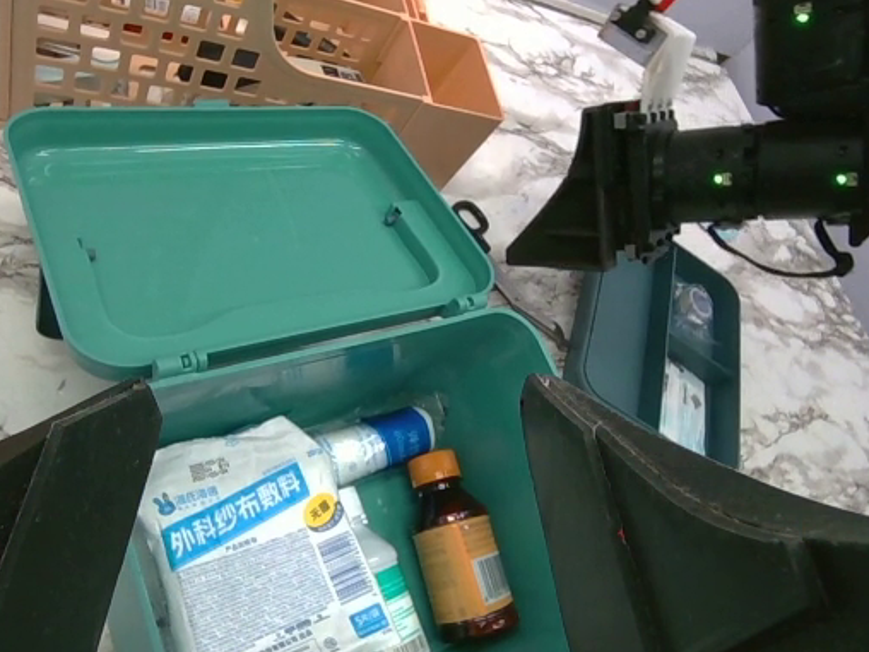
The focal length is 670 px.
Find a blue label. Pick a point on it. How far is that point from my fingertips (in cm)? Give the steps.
Where the fingertips would meet: at (338, 390), depth ≈ 14.9 cm
Blue label: at (255, 503), depth ≈ 29.0 cm
Ahead = object depth - fingertip depth = 29.0 - 14.9 = 14.1 cm
Right of the fingertips ≈ -4.3 cm
Down from the fingertips ≈ 6.7 cm
Straight-line distance = sqrt(ahead^2 + right^2 + down^2) = sqrt(14.1^2 + (-4.3)^2 + 6.7^2) = 16.2 cm
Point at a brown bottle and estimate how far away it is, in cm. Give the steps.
Pixel: (472, 604)
Edges: (427, 454), (482, 638)
Size in pixels = sqrt((482 - 427)^2 + (638 - 454)^2) = 192 px
True size ≈ 9.8 cm
Distance = focal length * true size / size in pixels = 670 * 9.8 / 192 = 34.2 cm
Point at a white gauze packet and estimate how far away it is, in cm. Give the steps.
Pixel: (274, 601)
Edges: (167, 593), (352, 534)
Size in pixels = sqrt((352 - 167)^2 + (593 - 534)^2) = 194 px
True size ≈ 8.3 cm
Distance = focal length * true size / size in pixels = 670 * 8.3 / 194 = 28.7 cm
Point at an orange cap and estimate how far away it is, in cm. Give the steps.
Pixel: (430, 468)
Edges: (409, 473), (457, 461)
Size in pixels = sqrt((457 - 409)^2 + (473 - 461)^2) = 49 px
True size ≈ 2.8 cm
Distance = focal length * true size / size in pixels = 670 * 2.8 / 49 = 38.3 cm
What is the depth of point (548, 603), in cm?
34.5
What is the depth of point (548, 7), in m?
0.778
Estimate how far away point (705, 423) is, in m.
0.551
